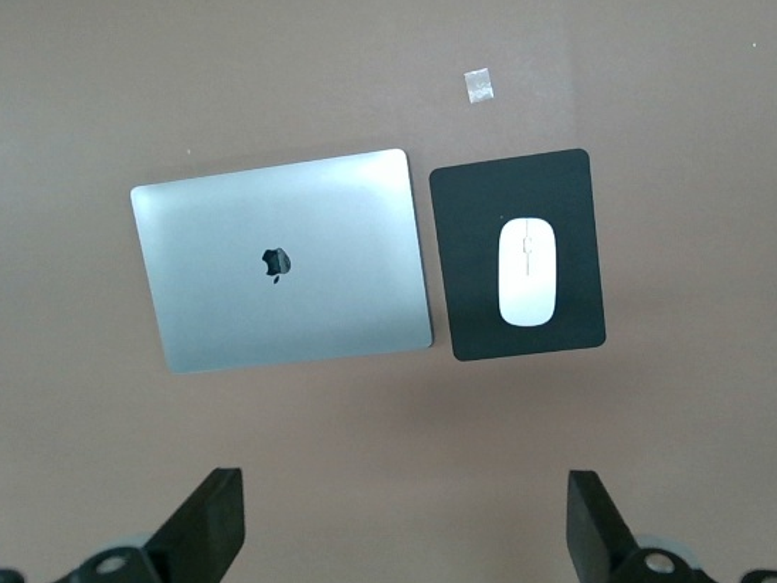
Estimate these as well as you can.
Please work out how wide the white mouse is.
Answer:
5.9cm
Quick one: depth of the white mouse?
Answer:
57.4cm
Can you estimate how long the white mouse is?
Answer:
11.2cm
